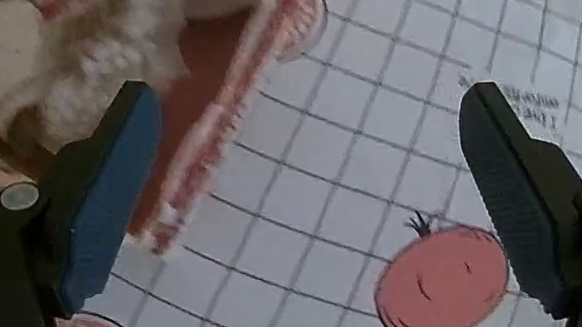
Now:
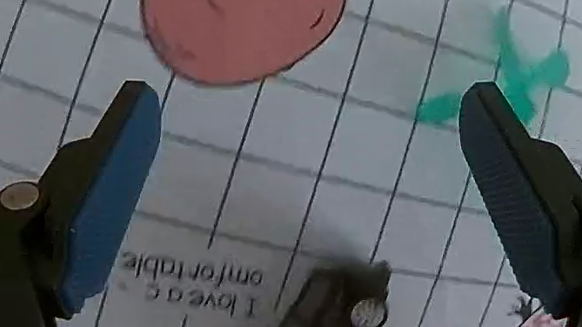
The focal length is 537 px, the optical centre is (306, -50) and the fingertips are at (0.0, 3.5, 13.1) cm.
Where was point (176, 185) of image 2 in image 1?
out of view
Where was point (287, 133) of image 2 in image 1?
out of view
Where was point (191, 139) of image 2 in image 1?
out of view
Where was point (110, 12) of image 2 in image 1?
[353, 301]
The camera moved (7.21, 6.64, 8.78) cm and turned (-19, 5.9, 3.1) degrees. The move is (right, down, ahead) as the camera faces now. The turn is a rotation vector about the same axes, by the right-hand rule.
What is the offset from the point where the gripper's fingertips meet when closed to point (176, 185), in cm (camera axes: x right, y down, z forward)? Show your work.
Match in image 1: out of view, so can't triangulate
Depth by eye ~ 16.7 cm
Right of the camera ~ -4.4 cm
Down from the camera ~ 8.0 cm
From the fingertips = (right, down, depth) - fingertips = (-4.4, 8.0, 16.7) - (0.0, 3.5, 13.1) = (-4.4, 4.5, 3.6) cm
Between the fingers? no
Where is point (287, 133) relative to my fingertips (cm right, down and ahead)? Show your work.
Match in image 1: out of view, so can't triangulate
Depth by eye ~ 18.0 cm
Right of the camera ~ -0.7 cm
Down from the camera ~ 6.4 cm
From the fingertips = (right, down, depth) - fingertips = (-0.7, 6.4, 18.0) - (0.0, 3.5, 13.1) = (-0.7, 2.9, 4.9) cm
Between the fingers? no
